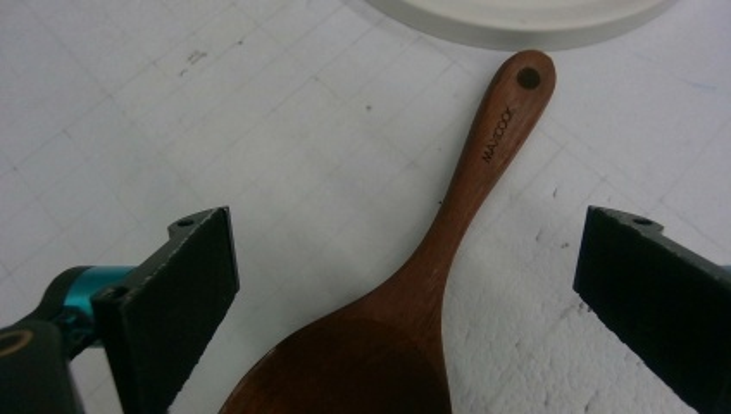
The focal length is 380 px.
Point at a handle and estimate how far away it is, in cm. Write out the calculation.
Pixel: (519, 92)
Opposite edges: (466, 144), (506, 167)
Apparent size = sqrt((506 - 466)**2 + (167 - 144)**2) = 46 px
True size ~ 1.7 cm
Distance from the camera = focal length * true size / apparent size = 380 * 1.7 / 46 = 14.0 cm
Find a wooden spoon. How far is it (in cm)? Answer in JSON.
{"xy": [359, 364], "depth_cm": 11.7}
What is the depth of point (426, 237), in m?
0.13
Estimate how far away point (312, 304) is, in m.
0.13
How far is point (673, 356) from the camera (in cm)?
6.9
